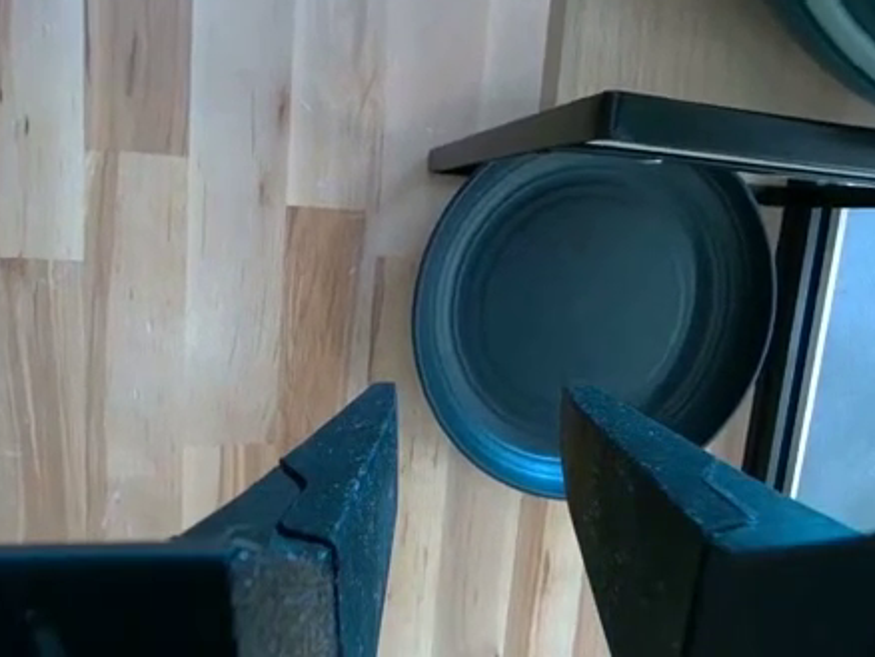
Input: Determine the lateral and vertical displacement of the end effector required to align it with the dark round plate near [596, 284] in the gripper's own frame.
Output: The sideways and vertical offset from the gripper's axis to the dark round plate near [596, 284] is 8.1 cm to the right and 5.8 cm down.
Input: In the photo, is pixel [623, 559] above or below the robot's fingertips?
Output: In the photo, pixel [623, 559] is below the robot's fingertips.
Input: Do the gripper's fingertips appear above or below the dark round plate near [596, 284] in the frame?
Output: In the frame, the gripper's fingertips are below the dark round plate near [596, 284].
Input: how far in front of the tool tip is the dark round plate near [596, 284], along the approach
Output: About 23.0 cm, forward only.
